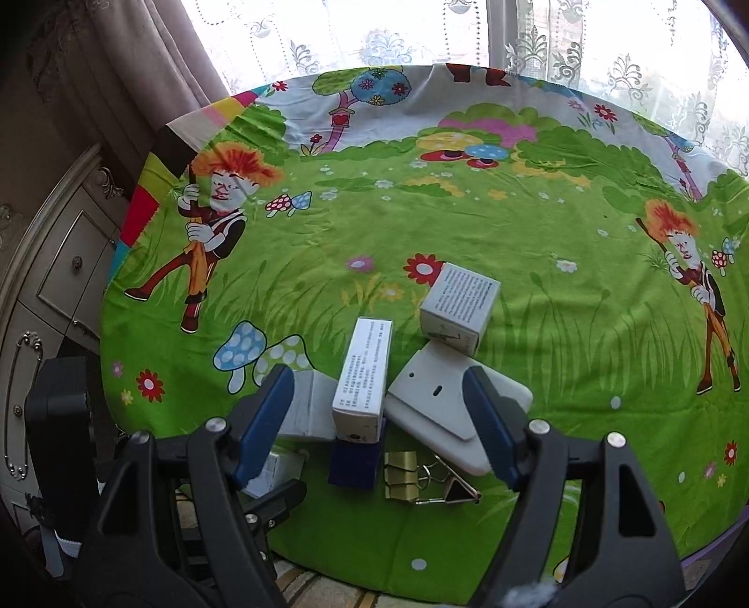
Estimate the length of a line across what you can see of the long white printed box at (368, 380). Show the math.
True size ≈ 2.4 cm
Edges: (340, 377), (385, 382)
Apparent size = √((385 − 340)² + (382 − 377)²) = 45 px
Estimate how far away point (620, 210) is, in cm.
23.6
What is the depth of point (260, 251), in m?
0.28
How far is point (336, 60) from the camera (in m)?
0.43
